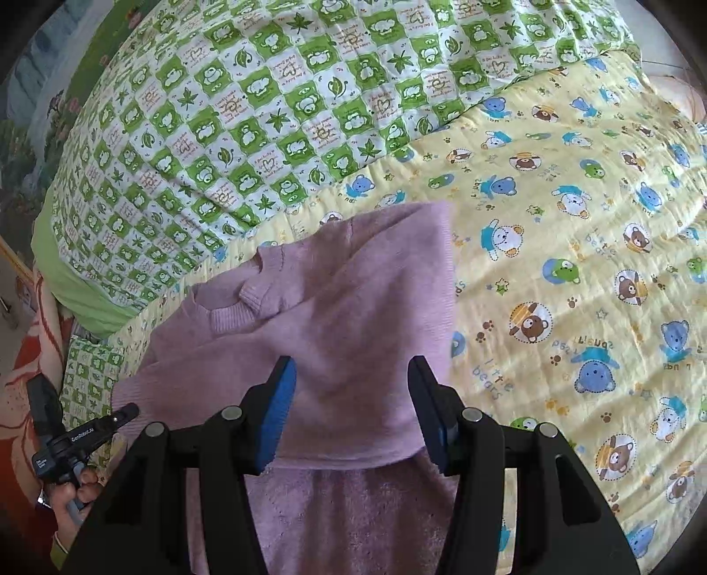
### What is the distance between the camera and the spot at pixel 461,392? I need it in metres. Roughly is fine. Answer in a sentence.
Relative to the camera, the spot at pixel 461,392 sits at a depth of 0.17 metres.

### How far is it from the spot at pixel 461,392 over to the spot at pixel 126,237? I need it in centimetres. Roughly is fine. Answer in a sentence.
The straight-line distance between the spot at pixel 461,392 and the spot at pixel 126,237 is 52 centimetres.

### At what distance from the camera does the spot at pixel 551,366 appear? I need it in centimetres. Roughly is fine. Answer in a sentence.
The distance between the lens and the spot at pixel 551,366 is 14 centimetres.

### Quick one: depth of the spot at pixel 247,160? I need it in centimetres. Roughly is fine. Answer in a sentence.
From the viewpoint of this photo, the spot at pixel 247,160 is 30 centimetres away.

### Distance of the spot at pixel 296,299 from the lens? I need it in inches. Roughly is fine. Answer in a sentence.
Looking through the camera, the spot at pixel 296,299 is about 10 inches away.

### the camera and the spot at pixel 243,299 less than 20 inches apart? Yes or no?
Yes.

